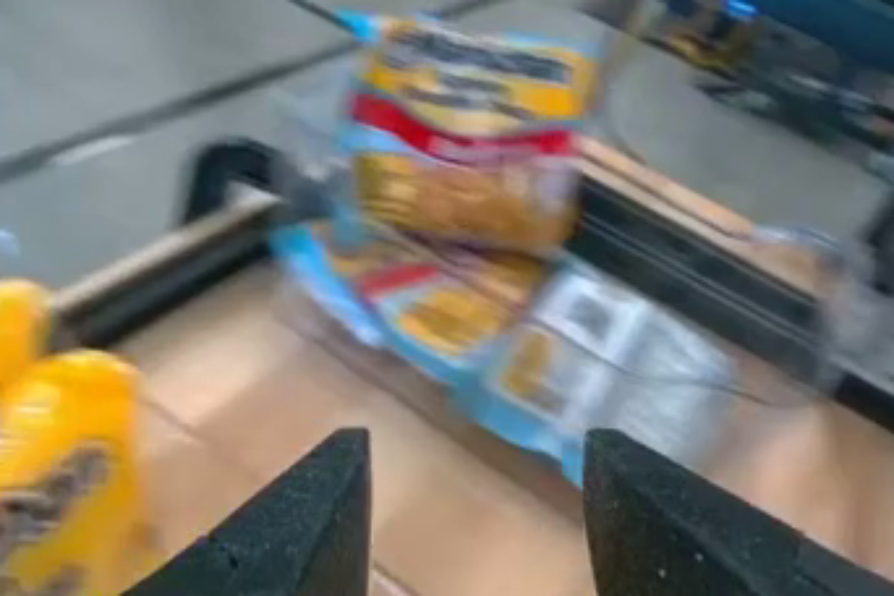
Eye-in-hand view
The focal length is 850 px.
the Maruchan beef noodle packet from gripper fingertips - 32.0 cm.
